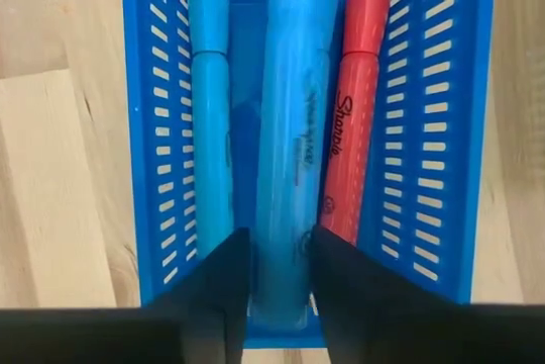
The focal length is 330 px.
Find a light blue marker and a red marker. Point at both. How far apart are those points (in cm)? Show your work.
Light blue marker: pixel (292, 132), depth ≈ 9.4 cm
Red marker: pixel (348, 132), depth ≈ 14.4 cm
Offset in the image plane ≈ 3.3 cm
Depth offset = 14.4 − 9.4 = 5.0 cm
Total distance = √(offset in the image plane² + depth offset²) = √(3.3² + 5.0²) = 6.0 cm
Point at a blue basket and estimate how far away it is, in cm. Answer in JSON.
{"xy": [434, 152], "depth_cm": 12.2}
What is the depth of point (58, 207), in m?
0.17
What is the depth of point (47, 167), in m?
0.17
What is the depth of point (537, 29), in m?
0.15
